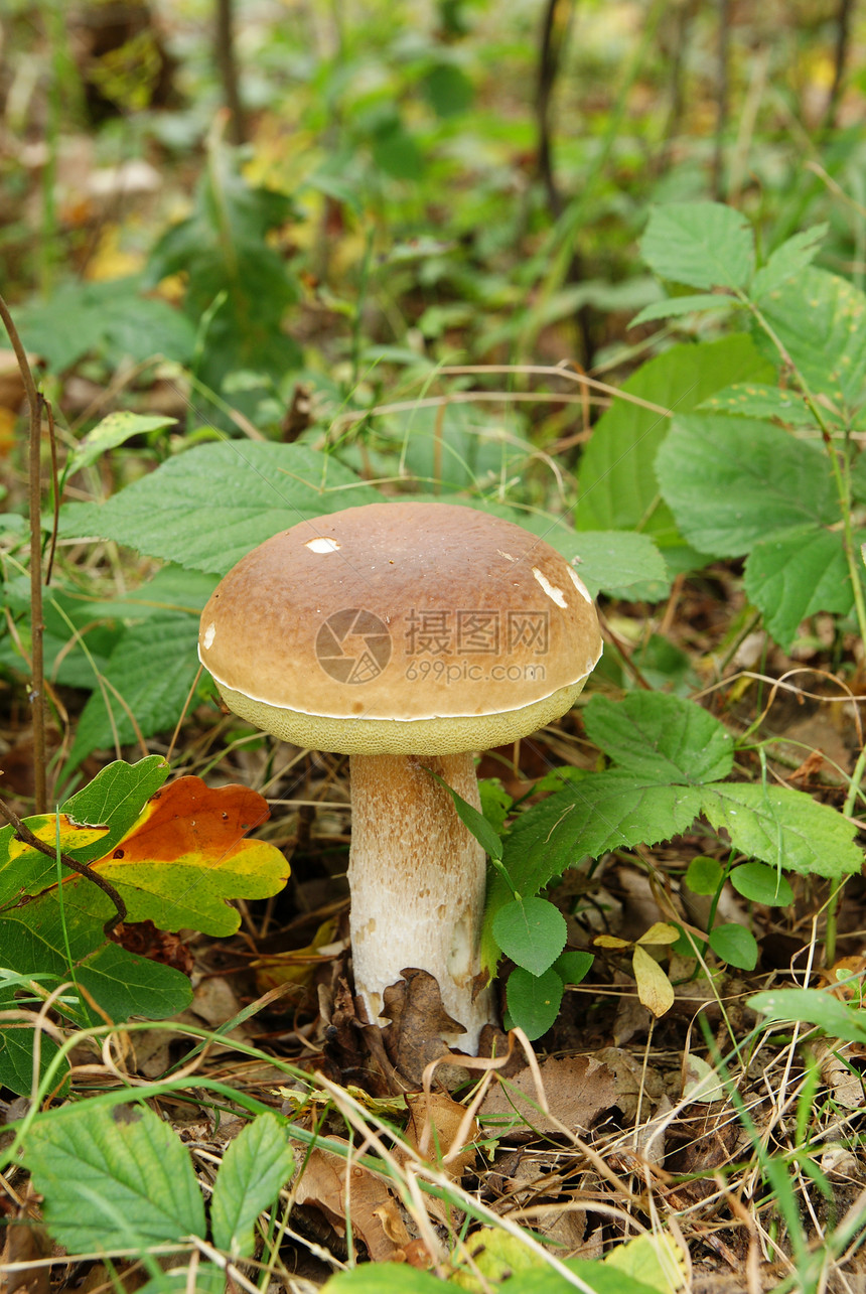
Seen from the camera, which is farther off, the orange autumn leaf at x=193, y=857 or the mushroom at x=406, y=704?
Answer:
the orange autumn leaf
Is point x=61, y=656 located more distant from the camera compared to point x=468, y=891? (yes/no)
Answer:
yes
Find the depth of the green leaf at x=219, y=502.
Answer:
0.362 meters
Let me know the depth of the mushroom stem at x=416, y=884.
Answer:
0.328 meters
